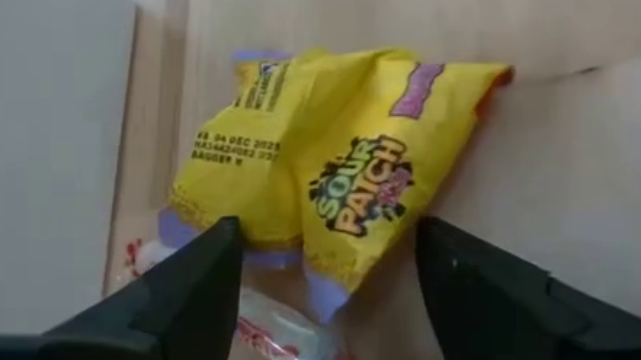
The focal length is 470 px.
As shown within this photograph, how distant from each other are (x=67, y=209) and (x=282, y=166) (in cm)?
7.2

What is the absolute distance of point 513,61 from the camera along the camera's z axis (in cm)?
12.2

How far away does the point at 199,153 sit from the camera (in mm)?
114

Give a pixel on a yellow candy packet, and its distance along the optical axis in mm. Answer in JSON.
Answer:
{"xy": [326, 166], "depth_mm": 106}

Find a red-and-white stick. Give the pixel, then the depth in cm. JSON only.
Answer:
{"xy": [298, 343], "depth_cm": 10.7}

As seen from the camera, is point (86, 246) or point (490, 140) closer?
point (490, 140)

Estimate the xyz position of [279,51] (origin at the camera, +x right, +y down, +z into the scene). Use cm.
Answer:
(-1.4, -4.3, 15.3)

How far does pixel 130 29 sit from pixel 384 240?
14.3 cm

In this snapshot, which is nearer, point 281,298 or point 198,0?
point 281,298

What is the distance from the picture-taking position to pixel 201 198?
112 millimetres

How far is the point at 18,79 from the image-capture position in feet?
0.403

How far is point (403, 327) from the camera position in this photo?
110 mm

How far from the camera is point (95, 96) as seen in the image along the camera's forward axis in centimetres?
15.3

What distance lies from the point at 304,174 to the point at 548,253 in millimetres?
55

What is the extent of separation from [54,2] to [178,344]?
0.422 feet

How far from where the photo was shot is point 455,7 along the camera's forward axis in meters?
0.134

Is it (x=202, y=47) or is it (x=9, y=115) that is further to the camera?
(x=202, y=47)

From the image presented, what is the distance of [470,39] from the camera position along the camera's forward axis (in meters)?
0.129

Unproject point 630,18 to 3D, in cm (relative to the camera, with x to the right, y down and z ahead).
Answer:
(7.4, -3.9, 11.5)
